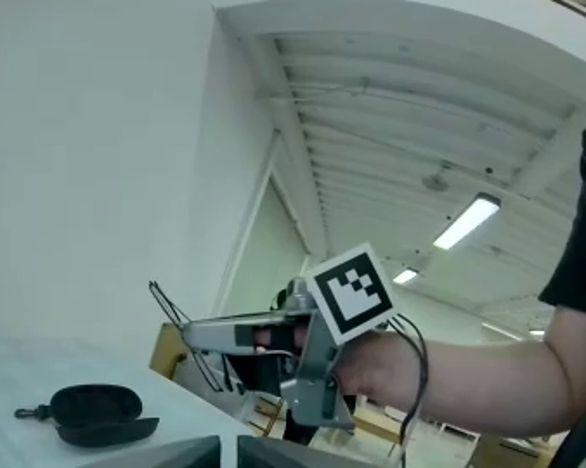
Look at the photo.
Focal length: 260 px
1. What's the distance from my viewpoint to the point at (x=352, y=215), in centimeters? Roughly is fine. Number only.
367
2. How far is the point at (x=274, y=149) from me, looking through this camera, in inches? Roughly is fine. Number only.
87
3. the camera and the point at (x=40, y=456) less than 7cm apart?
Nope
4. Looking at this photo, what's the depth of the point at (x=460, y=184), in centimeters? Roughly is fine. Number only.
234
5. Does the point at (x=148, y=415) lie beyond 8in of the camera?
Yep
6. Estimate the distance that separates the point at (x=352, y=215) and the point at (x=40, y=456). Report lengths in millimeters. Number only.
3726
